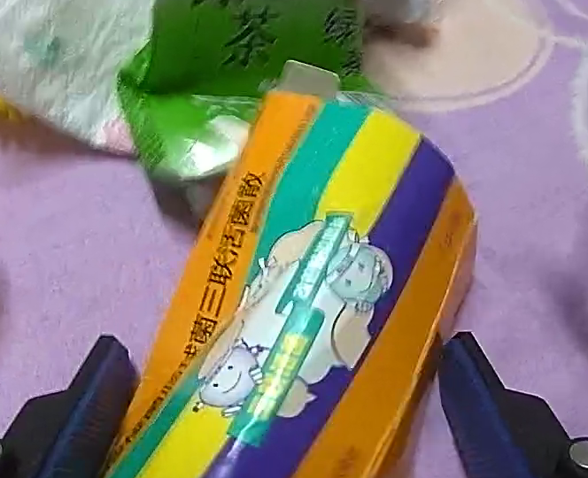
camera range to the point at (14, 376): 11.6 centimeters
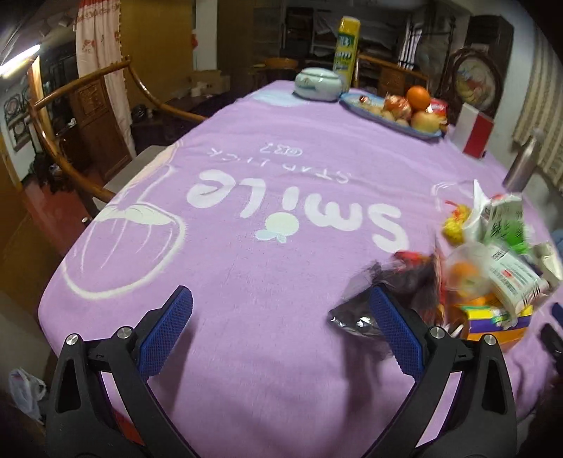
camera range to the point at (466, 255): 13.8 centimeters
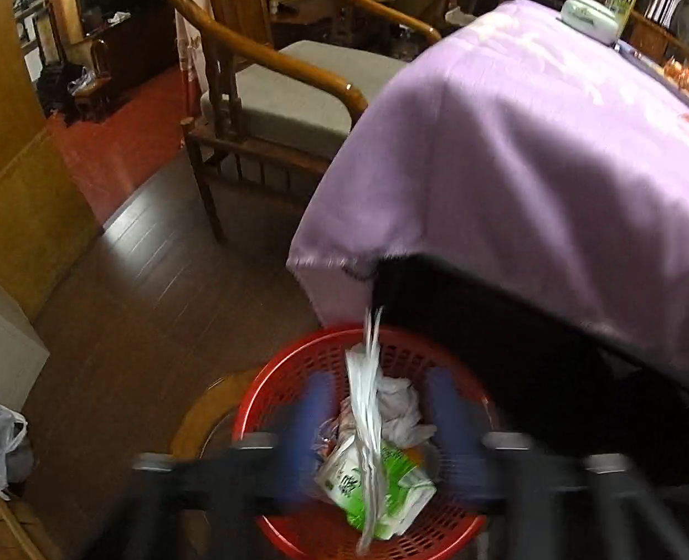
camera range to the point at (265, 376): 24.9 centimeters
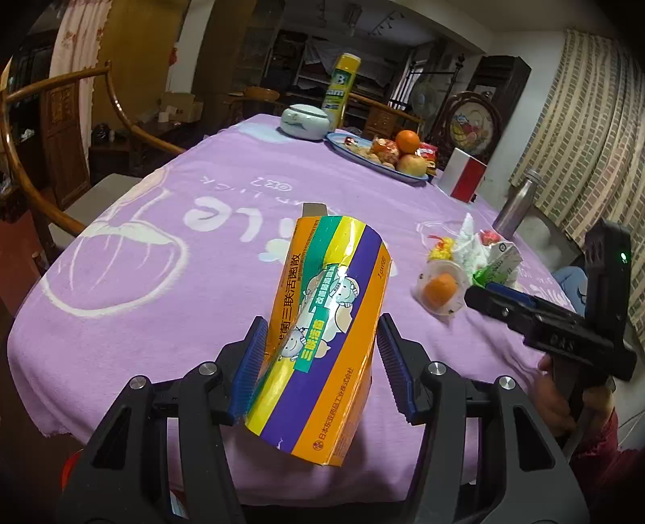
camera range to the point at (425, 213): 44.5 centimeters
